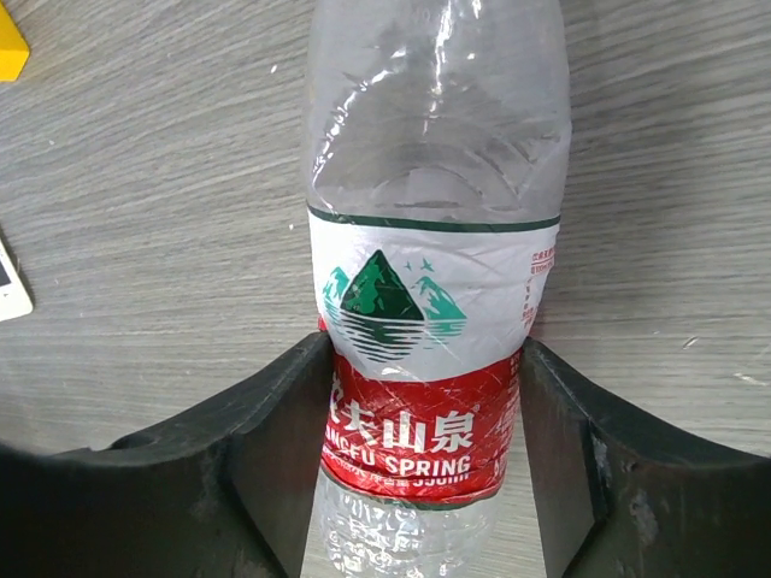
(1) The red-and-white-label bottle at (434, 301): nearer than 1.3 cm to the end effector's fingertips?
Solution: no
